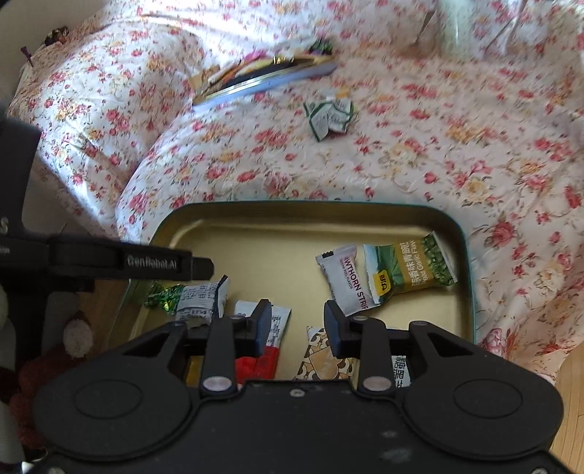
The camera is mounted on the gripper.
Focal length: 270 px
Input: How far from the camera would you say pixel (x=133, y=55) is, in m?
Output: 0.416 m
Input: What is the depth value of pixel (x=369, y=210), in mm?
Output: 239 mm
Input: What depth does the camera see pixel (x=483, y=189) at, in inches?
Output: 8.5 in
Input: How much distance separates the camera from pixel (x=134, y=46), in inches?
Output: 16.5 in
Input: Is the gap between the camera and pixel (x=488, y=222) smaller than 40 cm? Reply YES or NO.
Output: YES
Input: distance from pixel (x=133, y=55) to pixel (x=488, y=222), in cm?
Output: 70.2 cm
